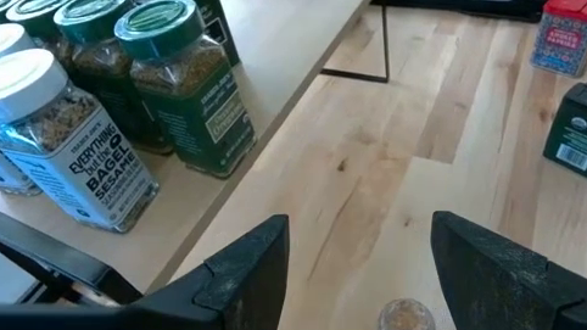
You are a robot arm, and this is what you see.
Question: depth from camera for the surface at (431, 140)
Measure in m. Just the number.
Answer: 0.450

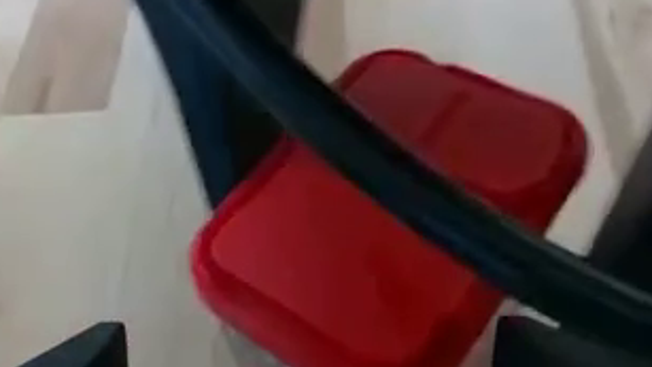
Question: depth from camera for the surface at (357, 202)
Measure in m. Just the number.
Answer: 0.114

